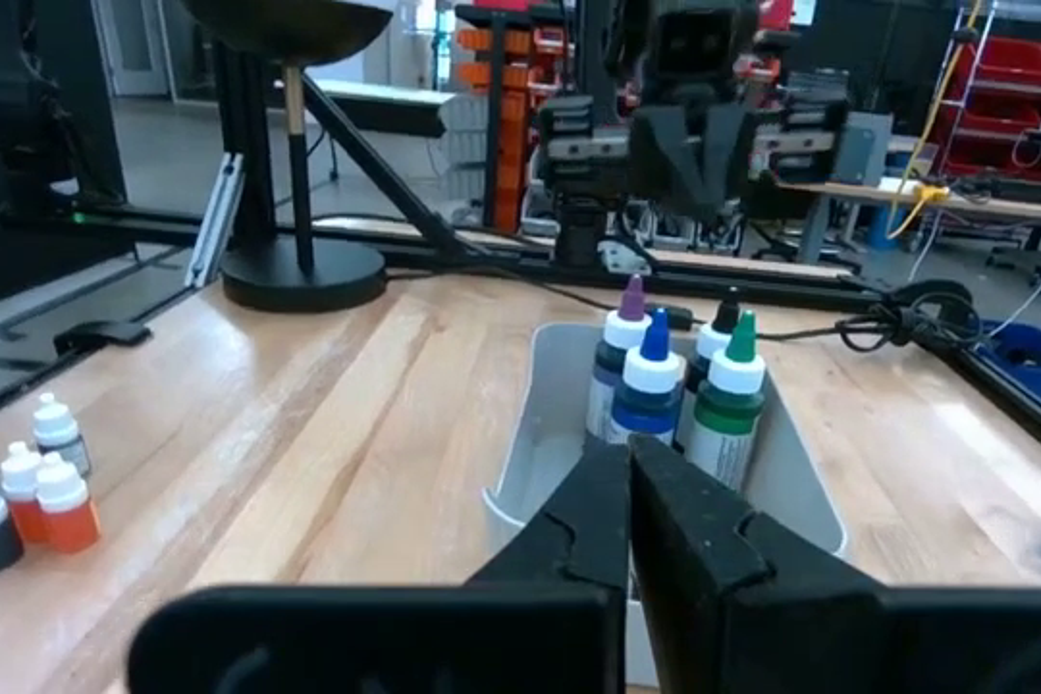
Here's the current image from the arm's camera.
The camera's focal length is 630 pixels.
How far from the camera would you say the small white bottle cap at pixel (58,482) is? About 28.0 cm.
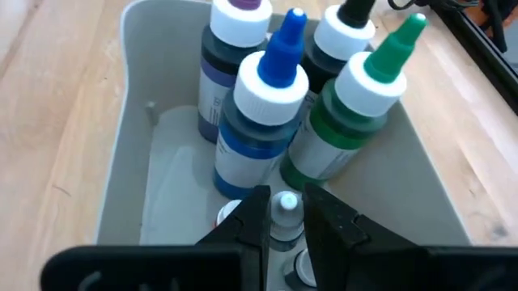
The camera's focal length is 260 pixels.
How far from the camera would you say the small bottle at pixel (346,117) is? About 11.9 cm.
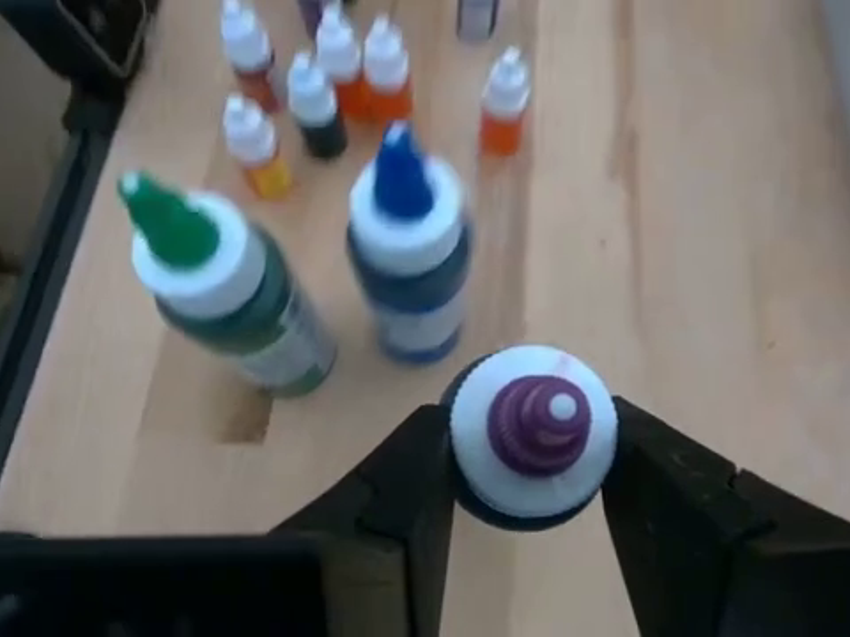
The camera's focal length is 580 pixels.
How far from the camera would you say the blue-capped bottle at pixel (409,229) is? About 13.7 cm.
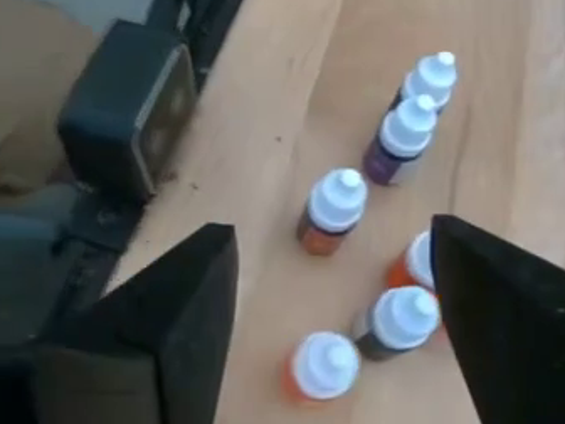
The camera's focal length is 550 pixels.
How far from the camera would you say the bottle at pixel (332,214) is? About 17.4 cm.
